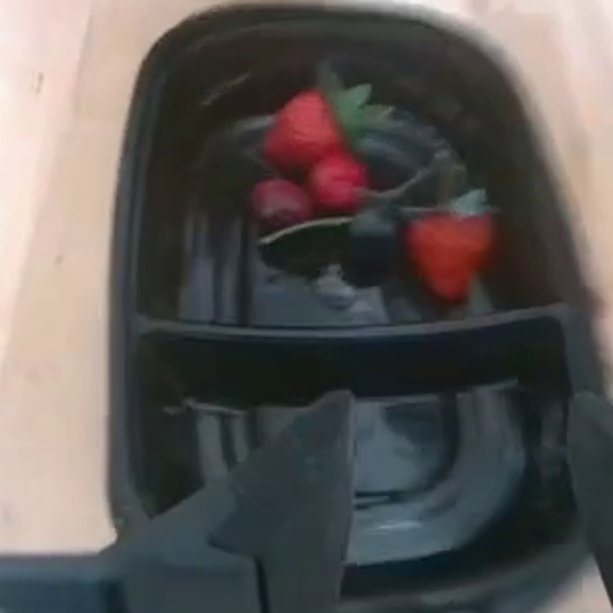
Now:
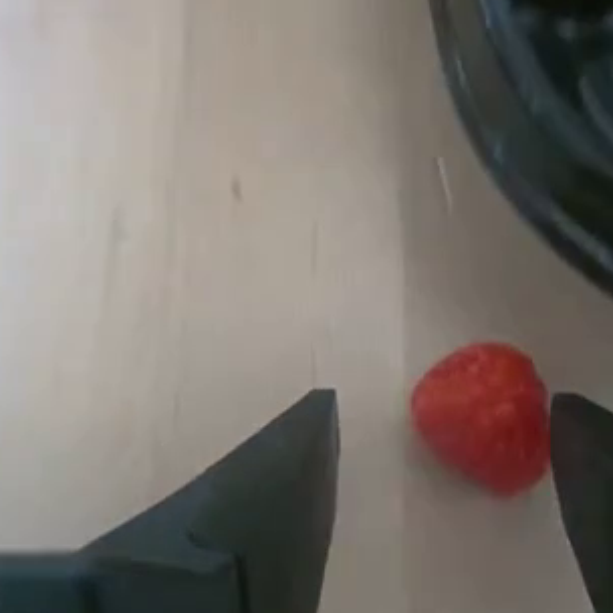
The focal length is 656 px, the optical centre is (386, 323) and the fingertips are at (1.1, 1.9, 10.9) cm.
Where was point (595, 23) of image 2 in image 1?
[210, 397]
